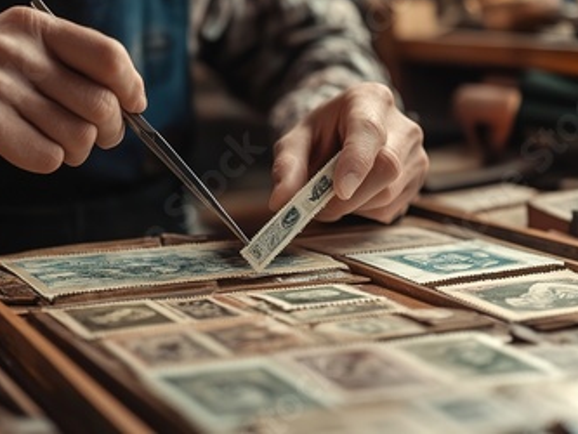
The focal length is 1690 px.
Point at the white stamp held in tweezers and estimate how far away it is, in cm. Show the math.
Pixel: (290, 219)
Edges: (250, 264), (337, 155)
Size in the image = sqrt((337 - 250)^2 + (264 - 155)^2) = 139 px
True size ≈ 6.0 cm
Depth = focal length * true size / size in the image = 1690 * 6.0 / 139 = 72.9 cm
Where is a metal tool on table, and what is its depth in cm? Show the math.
Pixel: (170, 157)
Edges: (32, 0), (245, 242)
Size in the image = sqrt((245 - 32)^2 + (242 - 0)^2) = 322 px
True size ≈ 13.7 cm
Depth = focal length * true size / size in the image = 1690 * 13.7 / 322 = 71.9 cm
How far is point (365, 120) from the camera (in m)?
0.766
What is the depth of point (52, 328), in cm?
63.1
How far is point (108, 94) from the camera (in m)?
0.684
